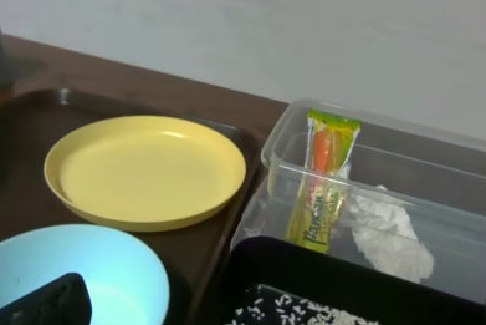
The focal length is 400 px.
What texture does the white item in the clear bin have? Crumpled and wrinkled
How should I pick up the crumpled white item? Pinch it gently from above, since it looks thin and soft and could tear.
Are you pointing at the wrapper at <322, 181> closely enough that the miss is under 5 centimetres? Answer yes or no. No
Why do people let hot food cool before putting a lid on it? Trapped steam turns into water that can make the food soggy.
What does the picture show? A yellow plate and a light blue plate sit by a dark tray, next to a clear plastic container with a colourful packet and a crumpled white item, and a black container holding small white pieces.
